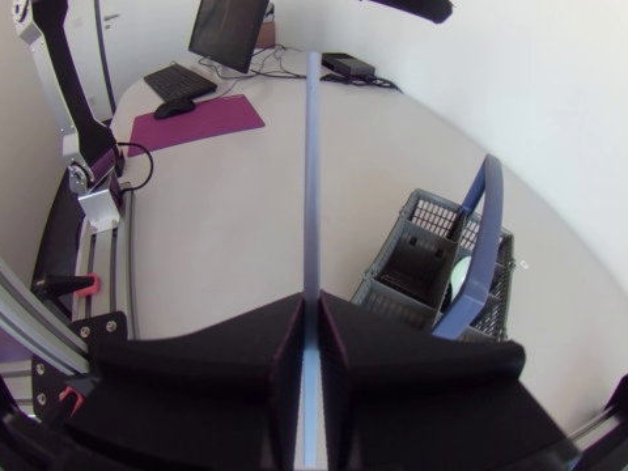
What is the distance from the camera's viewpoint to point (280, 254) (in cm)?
43.1

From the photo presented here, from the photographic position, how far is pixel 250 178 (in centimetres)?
54.7

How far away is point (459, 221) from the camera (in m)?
0.350

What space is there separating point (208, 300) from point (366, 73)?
1017 millimetres

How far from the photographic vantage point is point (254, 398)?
4.1 centimetres

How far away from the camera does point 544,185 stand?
1.929 feet

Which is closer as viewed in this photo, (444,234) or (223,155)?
(444,234)

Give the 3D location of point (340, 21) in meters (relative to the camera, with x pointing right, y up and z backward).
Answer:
(0.127, 1.009, -1.141)

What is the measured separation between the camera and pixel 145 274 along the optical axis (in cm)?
38.4

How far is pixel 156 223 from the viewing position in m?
0.452

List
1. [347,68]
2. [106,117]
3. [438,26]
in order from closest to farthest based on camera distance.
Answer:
[438,26], [347,68], [106,117]

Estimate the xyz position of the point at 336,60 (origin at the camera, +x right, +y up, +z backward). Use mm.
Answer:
(91, 689, -1030)

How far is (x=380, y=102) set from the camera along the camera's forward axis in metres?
0.878

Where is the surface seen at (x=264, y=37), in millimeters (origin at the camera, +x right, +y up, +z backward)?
(-375, 1492, -1868)

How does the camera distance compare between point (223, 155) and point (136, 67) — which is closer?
point (223, 155)

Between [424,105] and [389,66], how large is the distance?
23.7 centimetres

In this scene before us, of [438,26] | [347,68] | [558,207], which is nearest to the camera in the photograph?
[558,207]

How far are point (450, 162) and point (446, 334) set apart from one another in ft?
1.922

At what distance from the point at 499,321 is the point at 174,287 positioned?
398 millimetres

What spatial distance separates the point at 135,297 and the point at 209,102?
2.155 feet

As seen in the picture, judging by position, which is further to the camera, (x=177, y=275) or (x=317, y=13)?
(x=317, y=13)

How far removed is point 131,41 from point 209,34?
162.4cm

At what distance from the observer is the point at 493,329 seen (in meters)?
0.250
